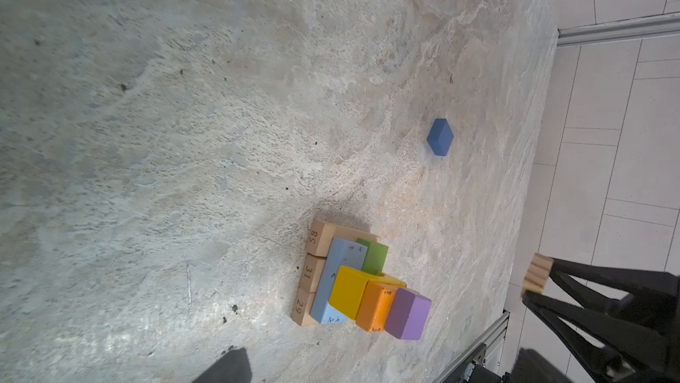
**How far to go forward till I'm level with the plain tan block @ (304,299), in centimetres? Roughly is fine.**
approximately 11 cm

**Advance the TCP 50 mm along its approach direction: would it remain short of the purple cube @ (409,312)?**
yes

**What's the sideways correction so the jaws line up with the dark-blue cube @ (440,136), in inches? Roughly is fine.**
right: 3 in

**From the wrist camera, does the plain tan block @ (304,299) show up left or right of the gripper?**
left

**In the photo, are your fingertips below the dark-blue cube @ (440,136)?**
yes

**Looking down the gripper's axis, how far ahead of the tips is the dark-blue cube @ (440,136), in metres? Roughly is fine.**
approximately 0.27 m

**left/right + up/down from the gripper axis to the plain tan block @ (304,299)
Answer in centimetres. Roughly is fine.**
left: 6 cm and down: 8 cm

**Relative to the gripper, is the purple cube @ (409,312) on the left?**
no

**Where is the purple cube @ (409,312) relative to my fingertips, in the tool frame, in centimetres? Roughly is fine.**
right: 2 cm, down: 6 cm and forward: 8 cm

